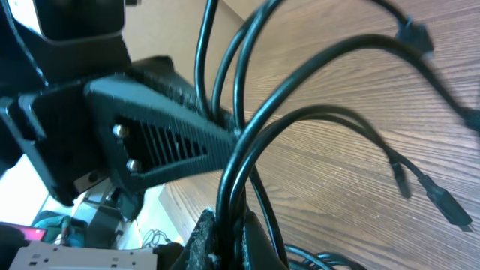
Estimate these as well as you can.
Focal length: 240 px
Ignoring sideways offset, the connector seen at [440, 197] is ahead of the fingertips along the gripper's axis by 6.6 in.
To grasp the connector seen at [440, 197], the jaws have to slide right.
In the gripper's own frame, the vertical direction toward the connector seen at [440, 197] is down.
